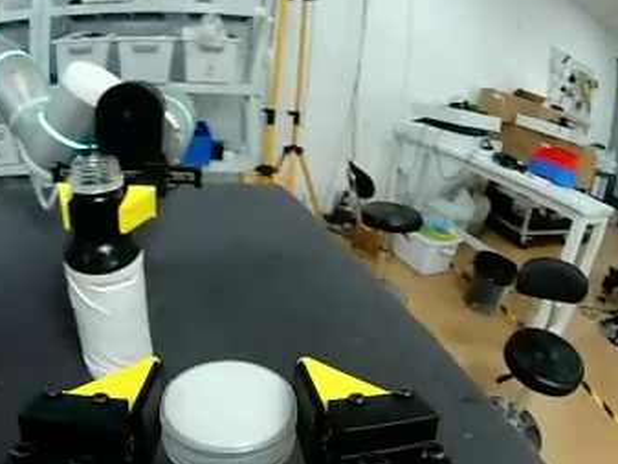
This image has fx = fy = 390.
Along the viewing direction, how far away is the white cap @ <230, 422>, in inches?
3.5
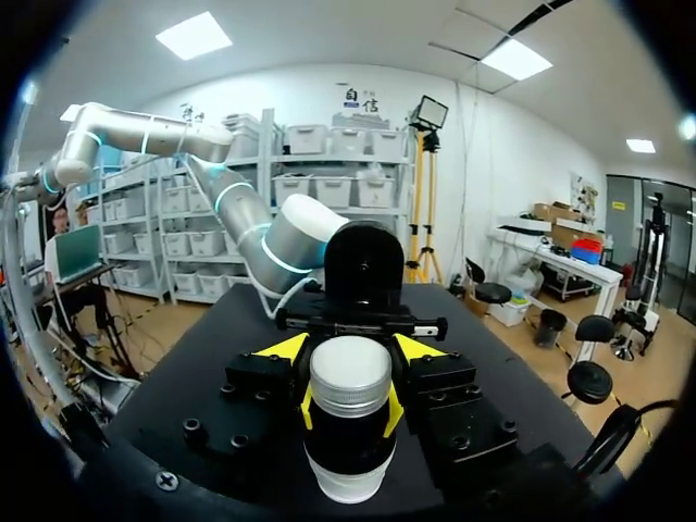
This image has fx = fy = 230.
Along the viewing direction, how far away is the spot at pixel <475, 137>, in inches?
83.2
